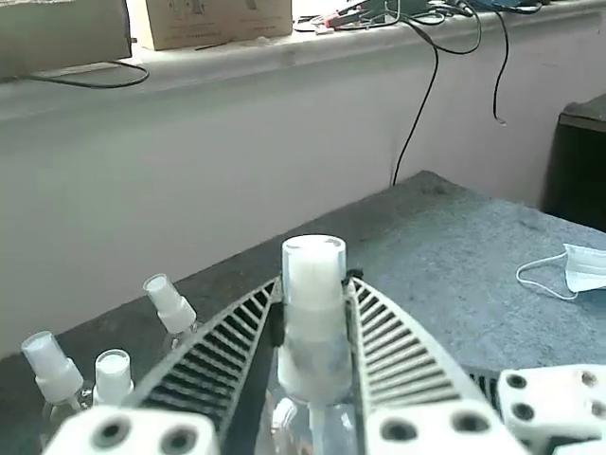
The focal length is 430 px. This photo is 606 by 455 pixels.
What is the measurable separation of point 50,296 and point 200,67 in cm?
28.5

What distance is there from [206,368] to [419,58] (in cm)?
68.9

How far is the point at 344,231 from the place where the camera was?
63.8 centimetres

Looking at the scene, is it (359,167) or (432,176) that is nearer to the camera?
(359,167)

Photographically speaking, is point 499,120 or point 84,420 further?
point 499,120

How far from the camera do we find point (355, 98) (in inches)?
24.49

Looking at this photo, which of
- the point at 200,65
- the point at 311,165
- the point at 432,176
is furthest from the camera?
the point at 432,176

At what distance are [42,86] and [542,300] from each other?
0.542 m

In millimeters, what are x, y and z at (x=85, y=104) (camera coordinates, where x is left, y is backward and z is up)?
(205, -406, 115)

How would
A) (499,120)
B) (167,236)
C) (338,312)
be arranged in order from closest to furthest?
(338,312) < (167,236) < (499,120)

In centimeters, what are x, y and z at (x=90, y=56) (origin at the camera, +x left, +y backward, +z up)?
(17.4, -35.2, 14.0)

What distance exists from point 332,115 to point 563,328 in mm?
385

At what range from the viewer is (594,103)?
1094 mm

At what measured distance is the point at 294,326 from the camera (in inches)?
5.06

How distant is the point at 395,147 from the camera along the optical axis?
0.719 metres

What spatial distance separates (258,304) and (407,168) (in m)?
0.681

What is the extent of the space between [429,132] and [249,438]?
740 mm

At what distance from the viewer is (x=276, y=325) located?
0.123 meters

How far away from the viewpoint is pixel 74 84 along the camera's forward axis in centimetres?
35.7

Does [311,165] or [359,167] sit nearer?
[311,165]

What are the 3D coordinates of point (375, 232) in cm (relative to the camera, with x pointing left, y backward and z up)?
(-10.7, -63.2, -0.8)

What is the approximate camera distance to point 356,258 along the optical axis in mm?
578

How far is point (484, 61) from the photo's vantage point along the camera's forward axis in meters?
0.792
